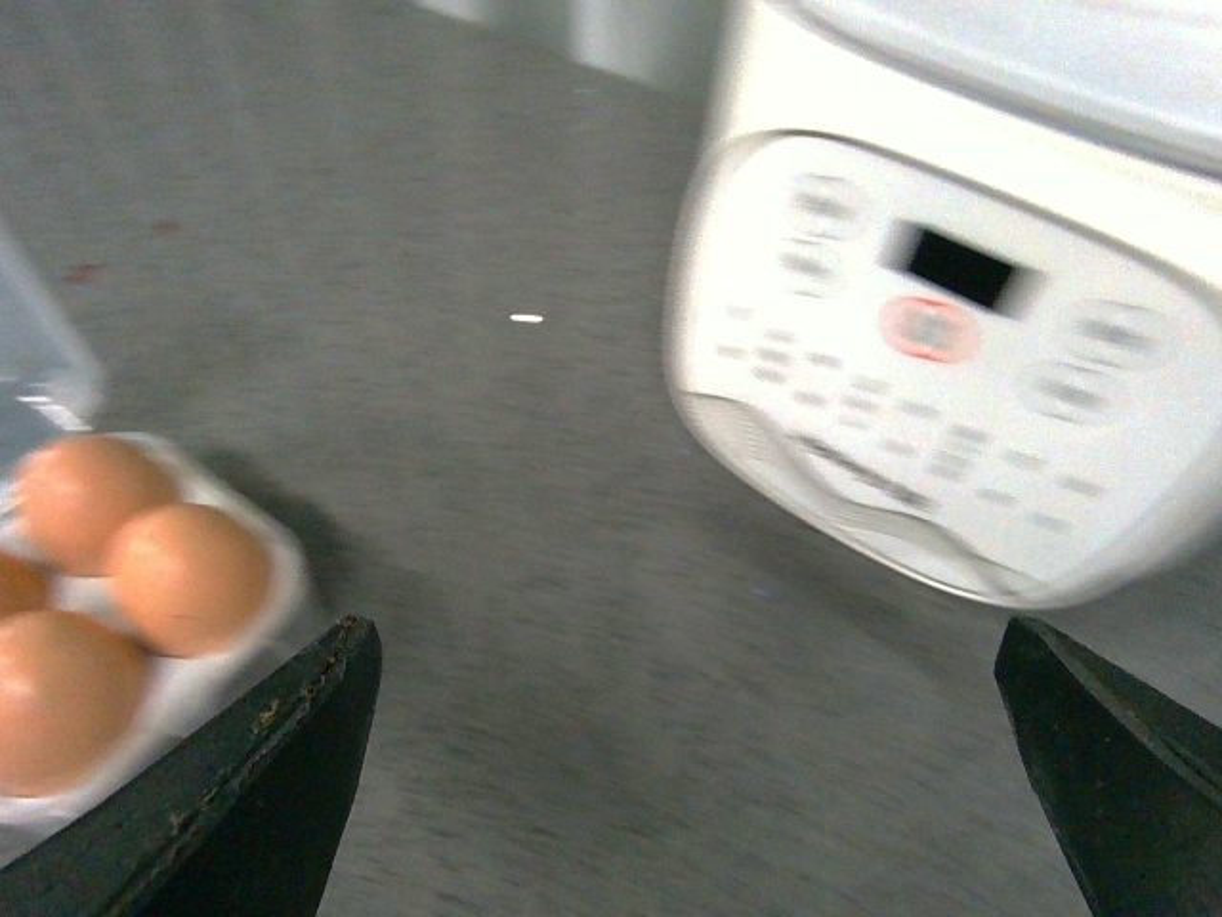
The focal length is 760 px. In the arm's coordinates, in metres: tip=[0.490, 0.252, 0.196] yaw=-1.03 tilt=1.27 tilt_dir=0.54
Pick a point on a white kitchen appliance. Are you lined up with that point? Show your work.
White kitchen appliance: pixel (944, 333)
Spot straight below the gripper: (633, 907)
Offset right in the image ≈ 0.074 m
Offset up in the image ≈ 0.100 m
Image right, in the arm's axes = (cos(yaw), sin(yaw)) = (cos(-1.03), sin(-1.03)) = (0.515, -0.857)
Image up, in the arm's axes = (-sin(yaw), cos(yaw)) = (0.857, 0.515)
Move = offset right × image right + offset up × image up = 0.074 × (0.515, -0.857) + 0.100 × (0.857, 0.515) = (0.124, -0.012) m
Goal = tip + move = (0.490, 0.252) + (0.124, -0.012) = (0.614, 0.240) m
Distance to move = √(0.124² + (-0.012)²) = 0.125 m
Lined up (within 0.02 m)? 0.125 ≥ 0.02, so no
